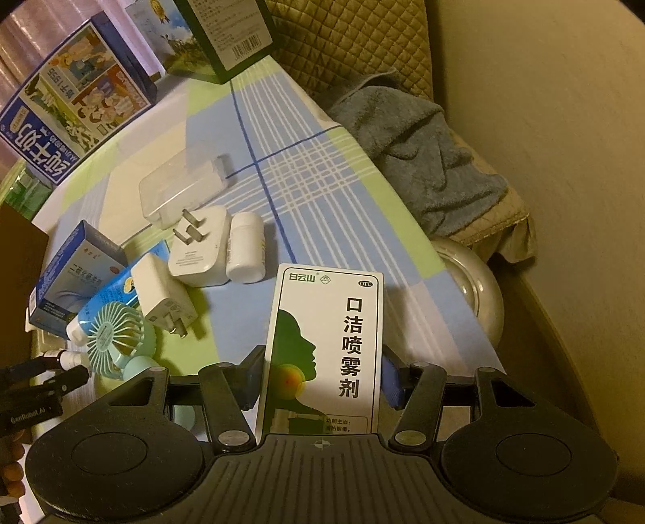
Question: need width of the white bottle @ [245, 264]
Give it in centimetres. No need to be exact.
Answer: 3 centimetres

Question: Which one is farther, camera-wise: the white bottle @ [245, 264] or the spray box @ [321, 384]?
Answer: the white bottle

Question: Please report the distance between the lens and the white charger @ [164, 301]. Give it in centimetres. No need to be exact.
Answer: 19 centimetres

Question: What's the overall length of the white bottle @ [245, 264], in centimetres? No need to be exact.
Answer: 5 centimetres

